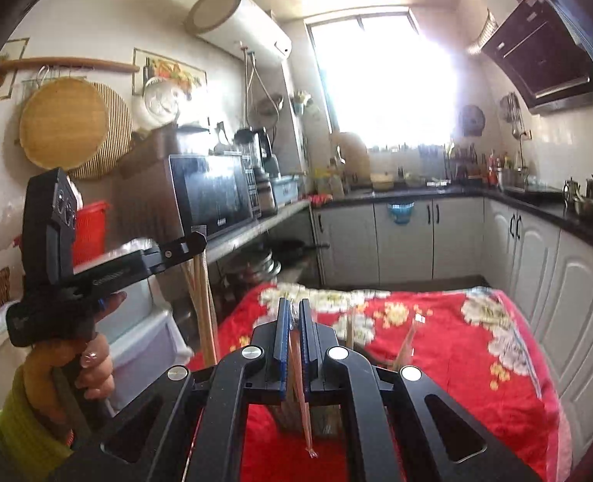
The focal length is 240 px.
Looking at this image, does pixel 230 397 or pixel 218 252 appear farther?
pixel 218 252

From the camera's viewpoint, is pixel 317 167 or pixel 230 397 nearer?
pixel 230 397

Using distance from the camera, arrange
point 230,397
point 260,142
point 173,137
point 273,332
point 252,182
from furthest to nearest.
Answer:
point 260,142 > point 252,182 > point 173,137 > point 273,332 > point 230,397

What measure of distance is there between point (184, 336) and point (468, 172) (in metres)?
2.246

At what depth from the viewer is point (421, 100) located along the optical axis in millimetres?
1664

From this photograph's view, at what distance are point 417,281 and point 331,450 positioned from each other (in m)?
1.574

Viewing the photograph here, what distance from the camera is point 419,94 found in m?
1.654

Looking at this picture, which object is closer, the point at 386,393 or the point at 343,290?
the point at 386,393

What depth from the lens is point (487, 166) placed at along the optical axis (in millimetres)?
1456

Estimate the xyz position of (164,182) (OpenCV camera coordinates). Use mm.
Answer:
(-357, -162, 559)

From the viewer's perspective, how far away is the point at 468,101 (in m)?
1.436

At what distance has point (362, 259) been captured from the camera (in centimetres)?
165.6

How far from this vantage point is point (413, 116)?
5.731 feet

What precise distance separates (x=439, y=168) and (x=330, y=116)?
1.101m

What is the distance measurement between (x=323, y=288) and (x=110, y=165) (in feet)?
5.120

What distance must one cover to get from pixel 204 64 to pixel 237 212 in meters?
1.144

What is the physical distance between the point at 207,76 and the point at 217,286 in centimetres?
130.1

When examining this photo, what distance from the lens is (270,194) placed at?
109.1 cm

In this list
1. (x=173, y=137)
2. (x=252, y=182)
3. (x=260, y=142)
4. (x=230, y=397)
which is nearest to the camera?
(x=230, y=397)

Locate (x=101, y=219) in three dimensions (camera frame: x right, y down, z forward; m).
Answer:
(-0.444, -0.052, 0.402)

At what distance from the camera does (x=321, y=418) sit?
241mm

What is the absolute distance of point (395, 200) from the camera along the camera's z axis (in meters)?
1.447

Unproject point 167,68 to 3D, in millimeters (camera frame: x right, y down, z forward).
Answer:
(-674, -920, 866)
